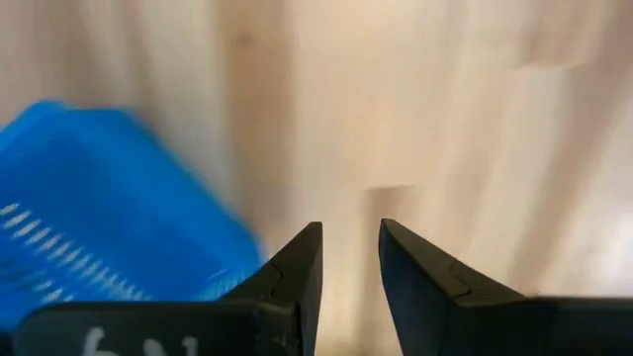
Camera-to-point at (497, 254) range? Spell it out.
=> Eleven inches.
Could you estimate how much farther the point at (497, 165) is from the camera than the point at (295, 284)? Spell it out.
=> Seven inches.
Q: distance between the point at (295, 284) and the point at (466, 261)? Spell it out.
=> Ten inches.
